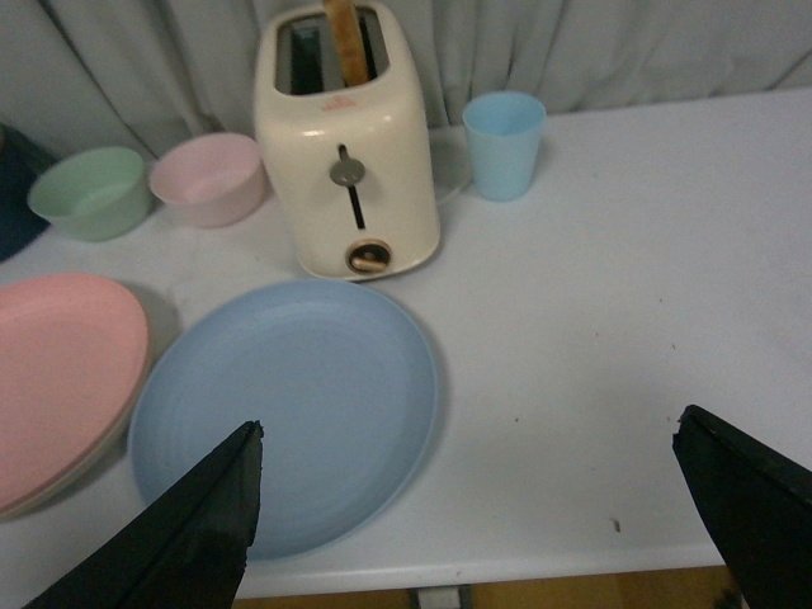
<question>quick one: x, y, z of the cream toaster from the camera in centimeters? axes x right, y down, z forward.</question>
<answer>[-4.2, -11.1, 34.7]</answer>
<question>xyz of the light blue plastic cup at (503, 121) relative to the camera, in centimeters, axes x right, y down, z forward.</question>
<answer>[9.7, -19.0, 50.5]</answer>
